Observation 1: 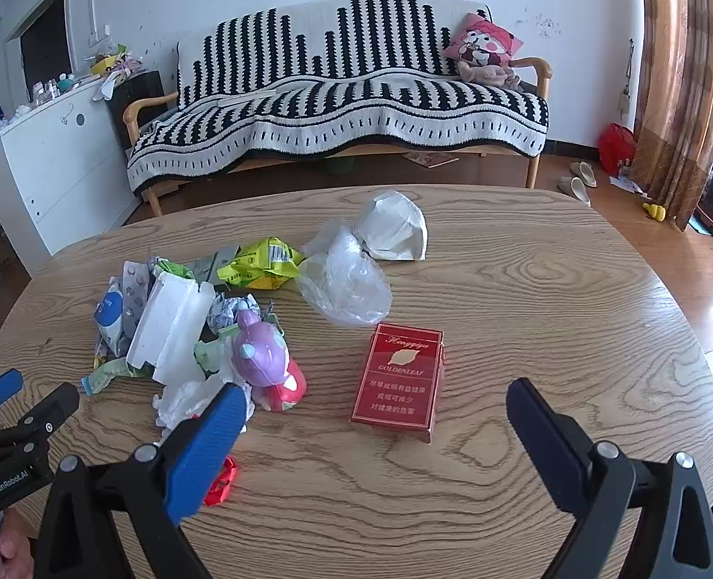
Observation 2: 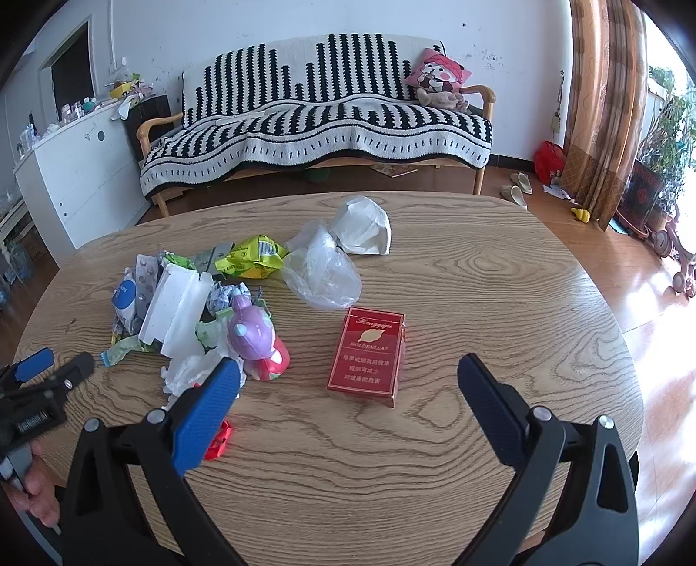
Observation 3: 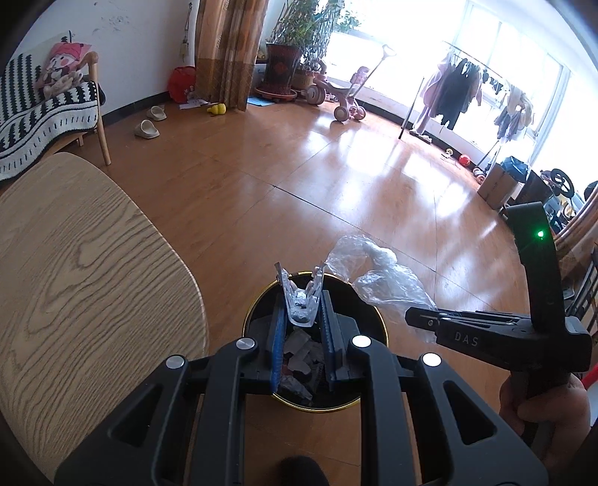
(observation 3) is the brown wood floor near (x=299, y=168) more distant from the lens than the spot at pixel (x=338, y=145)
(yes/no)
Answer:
No
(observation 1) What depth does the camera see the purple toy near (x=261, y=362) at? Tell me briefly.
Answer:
Roughly 19.0 centimeters.
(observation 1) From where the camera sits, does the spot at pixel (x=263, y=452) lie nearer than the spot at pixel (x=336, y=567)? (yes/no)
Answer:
No
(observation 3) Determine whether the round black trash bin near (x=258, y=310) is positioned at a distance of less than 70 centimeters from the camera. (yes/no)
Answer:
Yes
